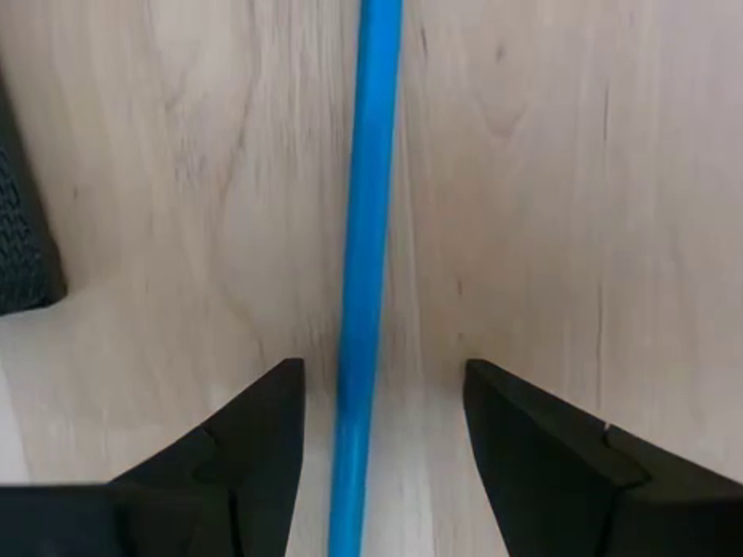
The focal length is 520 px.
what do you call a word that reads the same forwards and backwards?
It's called a palindrome.

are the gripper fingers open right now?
Yes, they're apart.

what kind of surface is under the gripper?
It's a light surface with a wood grain.

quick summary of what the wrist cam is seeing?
A long, thin blue rod-like object runs between two black gripper fingers over a wood-grain surface, with part of a dark textured object at the left edge.

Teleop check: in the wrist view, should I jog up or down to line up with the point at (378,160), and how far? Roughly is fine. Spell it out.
Up by four centimetres

